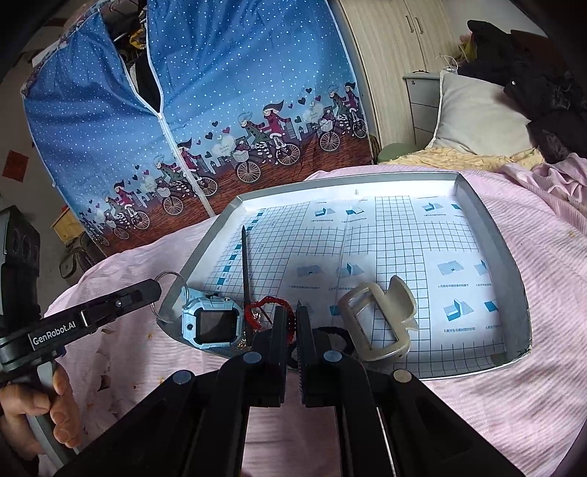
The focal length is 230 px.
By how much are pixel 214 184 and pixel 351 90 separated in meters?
0.693

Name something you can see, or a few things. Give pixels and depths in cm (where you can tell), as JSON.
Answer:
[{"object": "light blue watch", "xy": [213, 323], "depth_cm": 16.9}, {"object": "blue fabric wardrobe", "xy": [202, 110], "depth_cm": 64.7}, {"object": "silver tray", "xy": [510, 264]}, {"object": "beige clip", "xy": [378, 323], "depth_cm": 14.4}, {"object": "grey pillow", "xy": [477, 117]}, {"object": "red string bracelet", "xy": [268, 305]}]

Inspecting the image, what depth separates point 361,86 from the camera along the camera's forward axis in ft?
2.395

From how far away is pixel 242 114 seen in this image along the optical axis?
0.684m

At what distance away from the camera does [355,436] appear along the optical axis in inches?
1.48

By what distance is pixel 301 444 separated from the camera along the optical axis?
0.118m

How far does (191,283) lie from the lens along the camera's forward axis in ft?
0.879

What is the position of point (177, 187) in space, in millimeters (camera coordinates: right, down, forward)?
(-466, -282, 821)

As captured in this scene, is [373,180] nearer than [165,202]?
Yes

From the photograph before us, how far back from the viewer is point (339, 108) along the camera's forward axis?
0.753 meters

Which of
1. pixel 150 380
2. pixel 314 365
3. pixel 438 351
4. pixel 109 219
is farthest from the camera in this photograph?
pixel 109 219

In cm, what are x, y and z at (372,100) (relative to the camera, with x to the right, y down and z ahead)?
(36.6, -68.6, 77.5)

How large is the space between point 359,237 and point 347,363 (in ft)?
0.646

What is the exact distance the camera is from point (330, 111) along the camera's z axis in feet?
2.448

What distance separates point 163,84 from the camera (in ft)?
1.885

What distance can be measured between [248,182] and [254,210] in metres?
0.563

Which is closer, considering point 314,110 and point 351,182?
point 351,182

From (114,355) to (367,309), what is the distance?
32.3 centimetres
